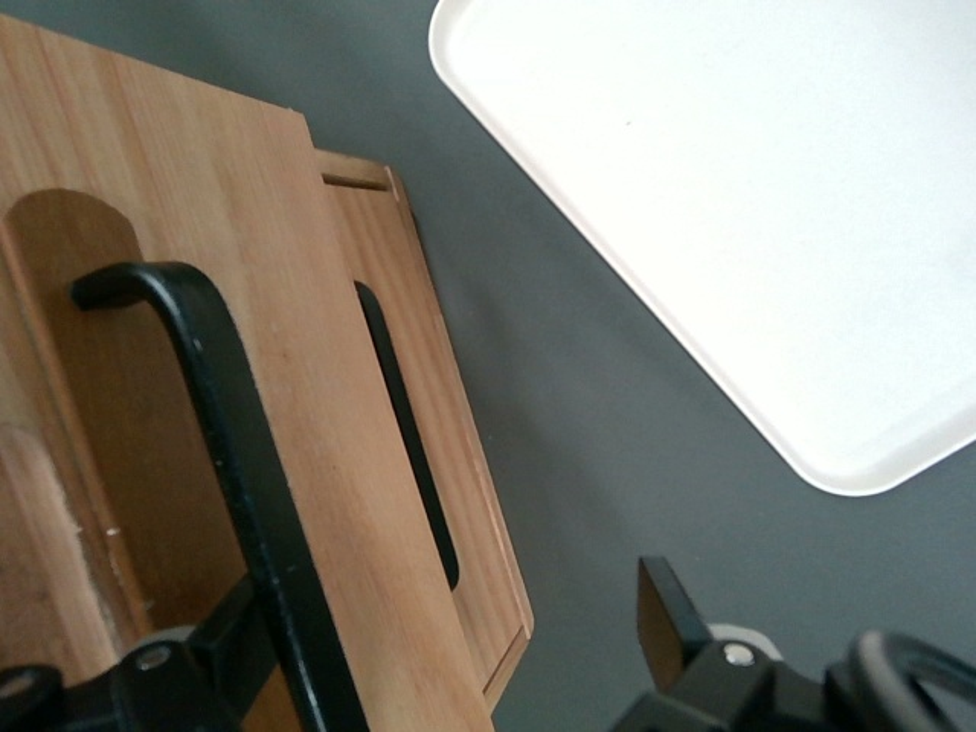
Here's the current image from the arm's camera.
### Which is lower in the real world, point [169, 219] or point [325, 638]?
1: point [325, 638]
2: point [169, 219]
2

